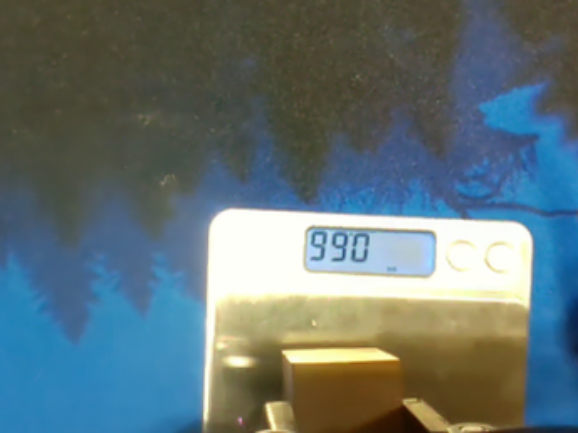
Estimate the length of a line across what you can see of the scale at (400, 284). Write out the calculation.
True size: about 10.4 cm
Opposite edges: (208, 325), (527, 334)
Size in the image = sqrt((527 - 208)^2 + (334 - 325)^2) = 319 px
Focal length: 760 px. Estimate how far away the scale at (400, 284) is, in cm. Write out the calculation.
Depth = focal length * true size / size in the image = 760 * 10.4 / 319 = 24.8 cm
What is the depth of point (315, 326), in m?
0.248
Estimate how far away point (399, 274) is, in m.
0.248
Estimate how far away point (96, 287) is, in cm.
25.7
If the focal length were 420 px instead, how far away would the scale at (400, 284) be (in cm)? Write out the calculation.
Depth = focal length * true size / size in the image = 420 * 10.4 / 319 = 13.7 cm
